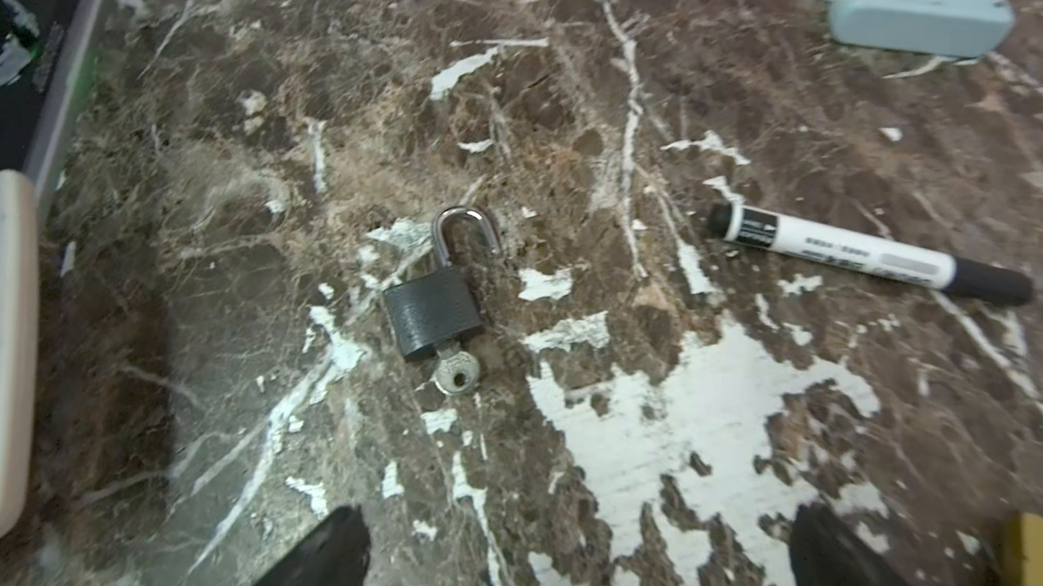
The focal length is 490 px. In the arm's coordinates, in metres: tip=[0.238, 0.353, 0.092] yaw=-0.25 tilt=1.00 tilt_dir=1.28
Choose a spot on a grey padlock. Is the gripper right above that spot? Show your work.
Grey padlock: pixel (434, 316)
Where the gripper would land: (556, 543)
Gap right in the picture: about -0.050 m
Gap up in the picture: about 0.073 m
Picture right, in the arm's axes = (cos(yaw), sin(yaw)) = (cos(-0.25), sin(-0.25)) = (0.969, -0.247)
Picture up, in the arm's axes = (-sin(yaw), cos(yaw)) = (0.247, 0.969)
Move = gap right * picture right + gap up * picture up = -0.050 * (0.969, -0.247) + 0.073 * (0.247, 0.969) = (-0.030, 0.083) m
New position = tip + move = (0.238, 0.353) + (-0.030, 0.083) = (0.208, 0.436) m
Distance to move = sqrt((-0.030)^2 + 0.083^2) = 0.088 m
Lined up (within 0.02 m)? 0.088 >= 0.02, so no
